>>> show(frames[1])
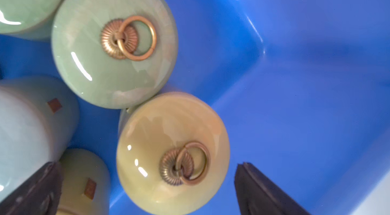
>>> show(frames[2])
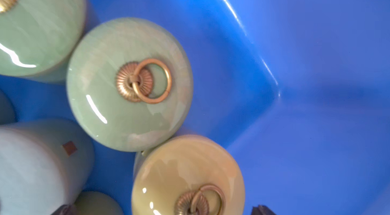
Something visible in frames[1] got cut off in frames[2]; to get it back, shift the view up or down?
down

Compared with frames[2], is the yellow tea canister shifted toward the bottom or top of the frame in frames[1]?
top

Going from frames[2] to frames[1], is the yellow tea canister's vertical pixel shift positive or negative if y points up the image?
positive

